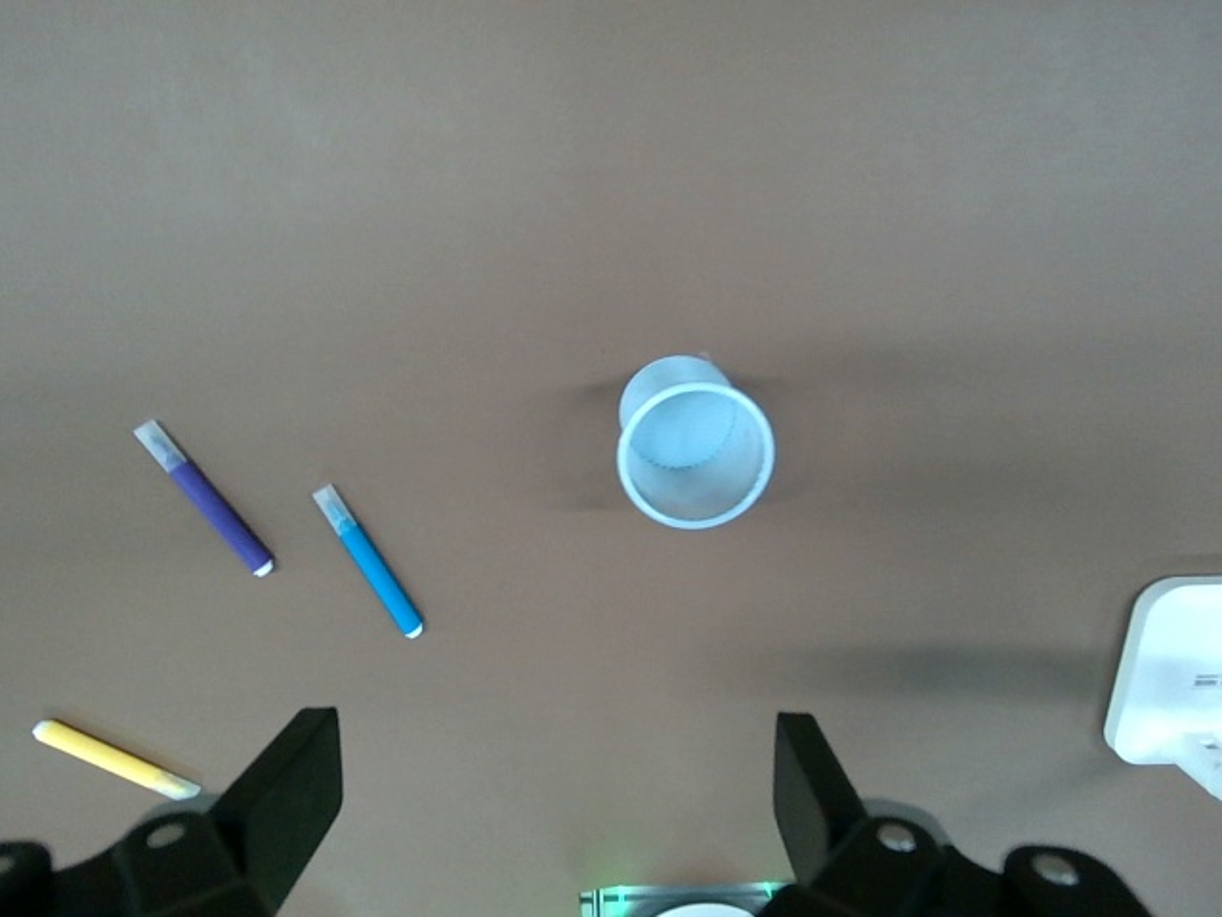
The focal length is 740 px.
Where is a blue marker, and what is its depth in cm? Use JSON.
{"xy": [365, 560], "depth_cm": 54.0}
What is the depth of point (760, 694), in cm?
59.9
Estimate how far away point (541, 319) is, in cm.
49.6
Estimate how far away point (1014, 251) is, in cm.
48.9
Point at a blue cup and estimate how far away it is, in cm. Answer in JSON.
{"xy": [695, 451], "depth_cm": 52.4}
